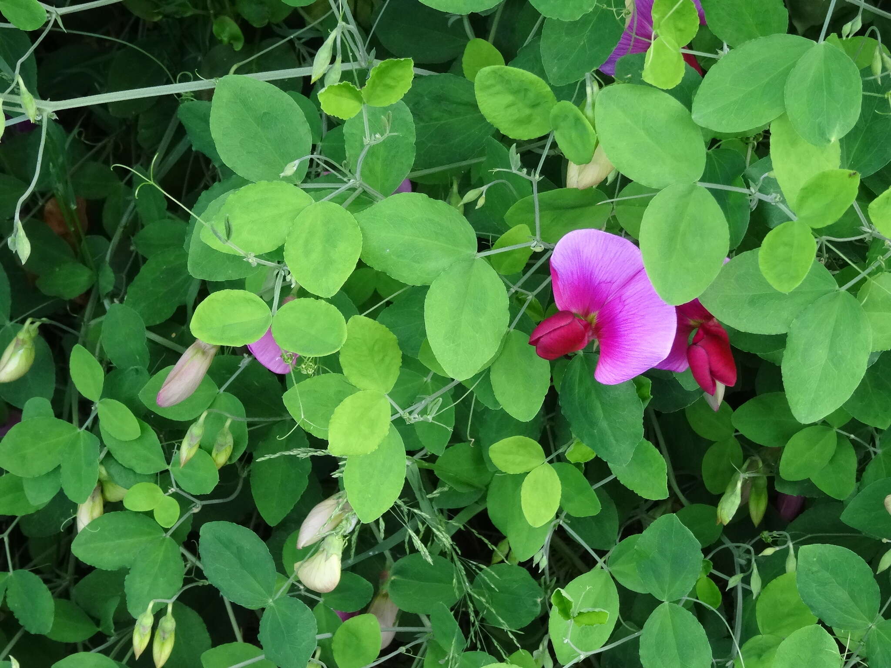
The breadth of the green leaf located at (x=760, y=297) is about 0.017 metres.
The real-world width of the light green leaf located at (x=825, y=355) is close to 0.017 metres.
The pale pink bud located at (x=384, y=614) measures 0.008 metres across.
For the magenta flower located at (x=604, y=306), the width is 0.032 metres.
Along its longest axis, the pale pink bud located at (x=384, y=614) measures 0.020 metres.
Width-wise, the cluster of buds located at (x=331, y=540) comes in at 0.011 metres.
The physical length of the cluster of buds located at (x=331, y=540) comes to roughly 0.024 metres.
